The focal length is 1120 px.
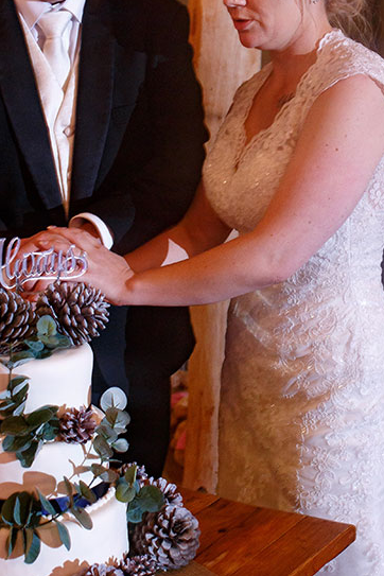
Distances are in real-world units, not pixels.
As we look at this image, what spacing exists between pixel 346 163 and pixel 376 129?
9 centimetres

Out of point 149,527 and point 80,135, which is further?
point 80,135

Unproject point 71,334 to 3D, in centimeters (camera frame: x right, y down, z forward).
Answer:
(-16, 6, 148)

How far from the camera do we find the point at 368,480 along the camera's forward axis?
6.92ft

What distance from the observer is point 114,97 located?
230cm

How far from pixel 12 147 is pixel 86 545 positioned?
1.05m

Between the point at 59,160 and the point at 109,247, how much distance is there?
337 mm

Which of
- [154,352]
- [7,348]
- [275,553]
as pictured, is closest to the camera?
[7,348]

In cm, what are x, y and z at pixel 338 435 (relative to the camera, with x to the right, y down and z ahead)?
(27, 27, 210)

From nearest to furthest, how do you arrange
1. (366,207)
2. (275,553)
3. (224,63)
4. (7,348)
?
(7,348) → (275,553) → (366,207) → (224,63)

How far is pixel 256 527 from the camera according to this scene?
5.90 ft

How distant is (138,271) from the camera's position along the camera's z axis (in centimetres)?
217

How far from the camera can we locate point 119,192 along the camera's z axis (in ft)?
7.60

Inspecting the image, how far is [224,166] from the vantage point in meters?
2.22

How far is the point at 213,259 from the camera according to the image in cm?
192

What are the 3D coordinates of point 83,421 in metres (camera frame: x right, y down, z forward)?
(-0.14, 0.17, 1.45)

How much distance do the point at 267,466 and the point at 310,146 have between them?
25.3 inches

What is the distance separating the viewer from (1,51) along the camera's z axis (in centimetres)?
224

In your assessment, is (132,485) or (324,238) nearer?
(132,485)

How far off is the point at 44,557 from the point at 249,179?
905 millimetres

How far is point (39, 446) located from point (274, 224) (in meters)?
0.65

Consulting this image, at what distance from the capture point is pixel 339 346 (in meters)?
2.09

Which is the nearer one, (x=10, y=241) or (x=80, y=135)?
(x=10, y=241)
